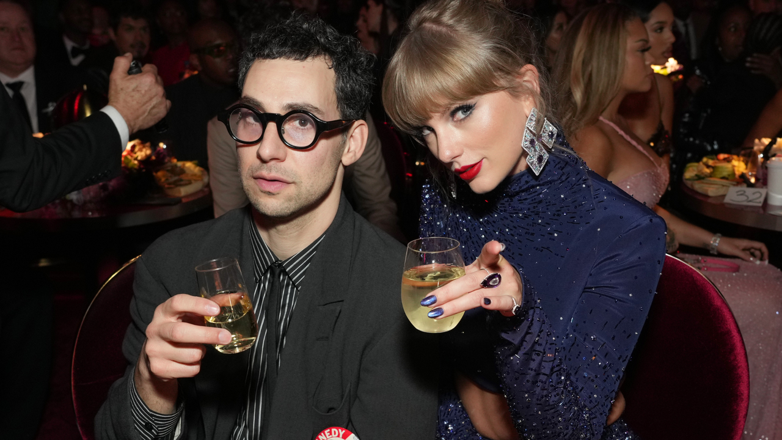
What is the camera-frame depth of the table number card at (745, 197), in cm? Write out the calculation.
Edge pixels: (726, 194), (765, 197)
Real size across the line of sight ≈ 22.0 cm
Size in pixels = √((765 − 726)² + (197 − 194)²) = 39 px
Focal length ≈ 590 px
Distance = focal length × real size ÷ size in pixels = 590 × 22.0 ÷ 39 = 332.8 cm
